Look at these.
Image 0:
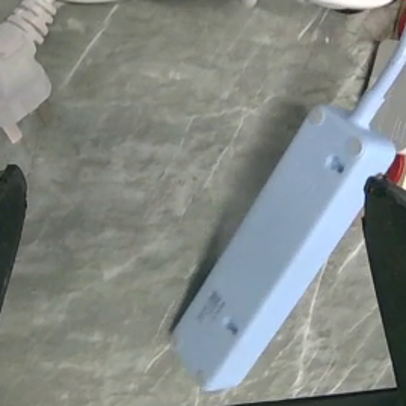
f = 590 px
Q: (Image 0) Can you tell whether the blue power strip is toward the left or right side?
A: right
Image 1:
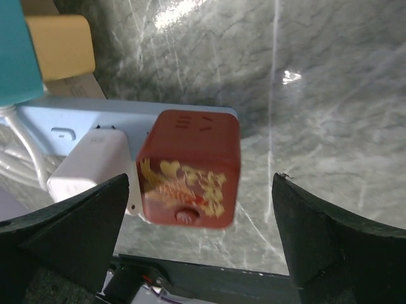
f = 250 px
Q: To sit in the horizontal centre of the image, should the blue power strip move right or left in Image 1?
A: right
